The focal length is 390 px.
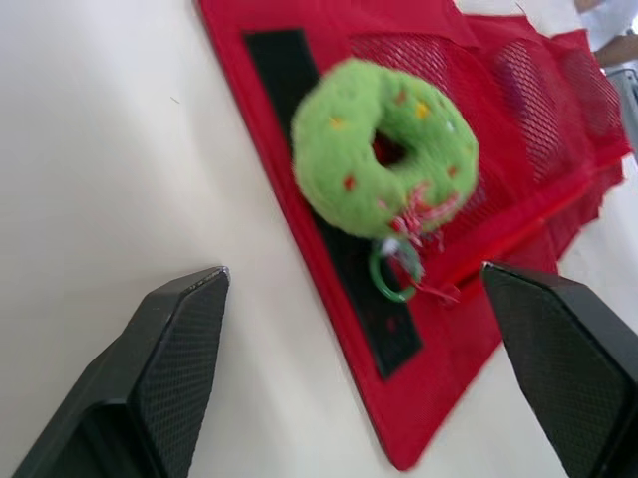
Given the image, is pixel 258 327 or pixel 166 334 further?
pixel 258 327

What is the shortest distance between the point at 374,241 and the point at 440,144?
1.45 inches

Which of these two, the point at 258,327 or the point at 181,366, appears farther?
the point at 258,327

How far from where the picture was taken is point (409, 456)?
11.9cm

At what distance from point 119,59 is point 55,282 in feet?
0.18

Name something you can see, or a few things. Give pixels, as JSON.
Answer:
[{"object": "small ring", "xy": [389, 285]}]

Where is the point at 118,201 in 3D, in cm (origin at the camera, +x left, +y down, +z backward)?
(4.6, -0.9, -8.6)

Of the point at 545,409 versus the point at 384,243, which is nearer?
the point at 545,409

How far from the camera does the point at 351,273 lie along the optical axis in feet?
0.40

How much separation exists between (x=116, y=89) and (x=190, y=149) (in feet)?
0.07

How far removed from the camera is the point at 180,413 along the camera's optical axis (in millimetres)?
69

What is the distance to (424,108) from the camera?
12.1cm

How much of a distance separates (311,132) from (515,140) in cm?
14.8

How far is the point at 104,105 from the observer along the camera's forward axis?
0.09 meters

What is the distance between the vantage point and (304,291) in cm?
11.2

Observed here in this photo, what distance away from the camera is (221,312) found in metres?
0.09

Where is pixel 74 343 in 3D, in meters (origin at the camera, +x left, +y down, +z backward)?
(0.048, 0.020, -0.075)

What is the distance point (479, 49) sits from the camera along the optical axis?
21.2 centimetres
